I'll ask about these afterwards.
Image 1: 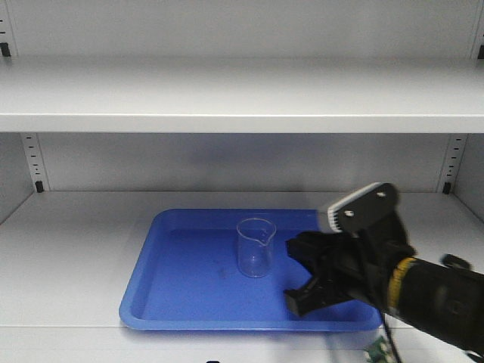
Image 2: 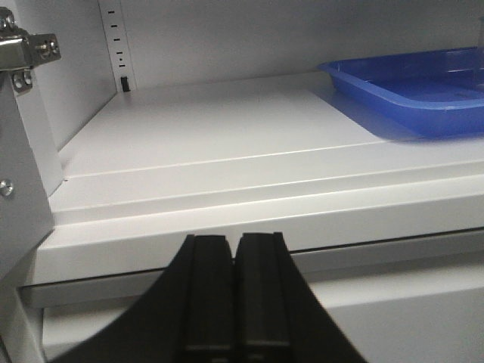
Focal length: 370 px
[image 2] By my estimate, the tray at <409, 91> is 45.1 cm from the camera.
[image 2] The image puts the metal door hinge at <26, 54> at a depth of 20.3 cm.
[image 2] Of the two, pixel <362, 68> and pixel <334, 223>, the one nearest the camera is pixel <334, 223>.
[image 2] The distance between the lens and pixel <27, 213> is 20.6 cm.
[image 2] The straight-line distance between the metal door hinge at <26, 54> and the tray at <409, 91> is 40.7 cm.
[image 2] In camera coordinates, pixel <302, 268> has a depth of 23.7 cm.
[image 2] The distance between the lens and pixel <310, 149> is 30.2 cm.
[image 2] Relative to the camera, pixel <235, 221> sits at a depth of 22.4 cm.
